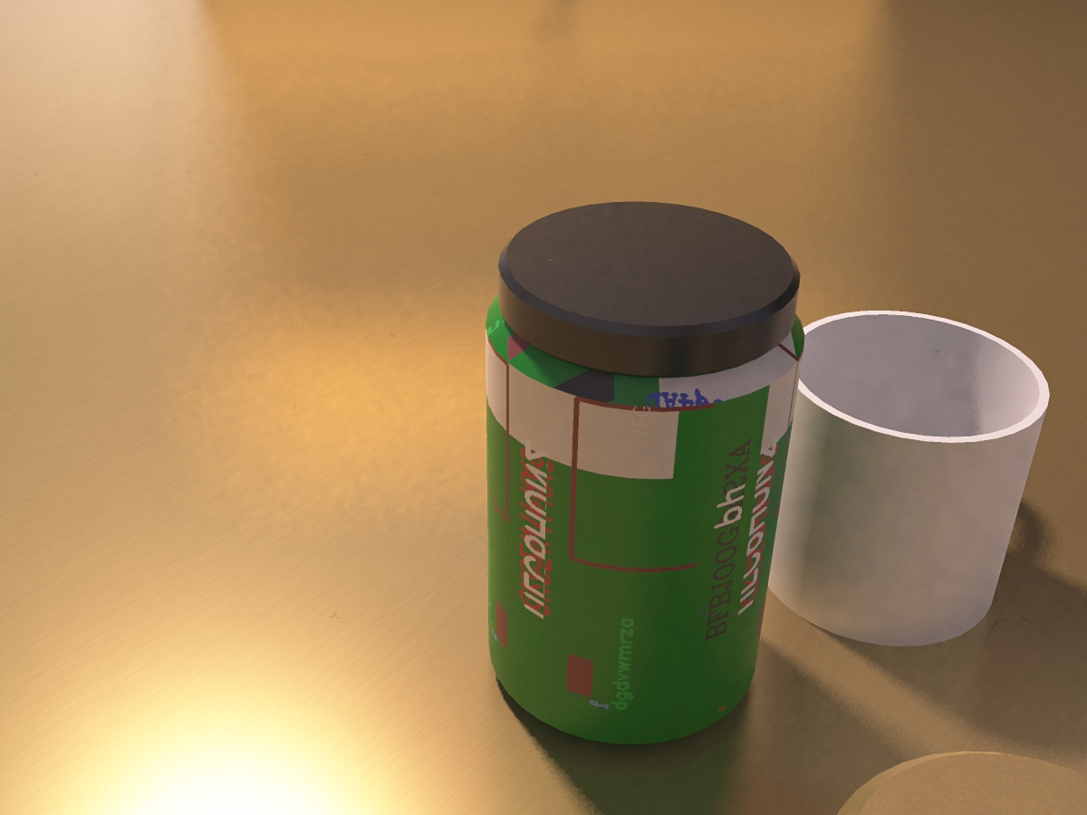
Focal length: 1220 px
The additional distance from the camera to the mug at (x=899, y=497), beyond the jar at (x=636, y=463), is 7 cm.
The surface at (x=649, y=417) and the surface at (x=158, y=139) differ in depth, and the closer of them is the surface at (x=649, y=417).
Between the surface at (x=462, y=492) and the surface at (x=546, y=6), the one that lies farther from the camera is the surface at (x=546, y=6).
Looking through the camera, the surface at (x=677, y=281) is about 32 cm away.
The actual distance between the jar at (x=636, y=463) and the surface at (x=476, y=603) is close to 14 cm.
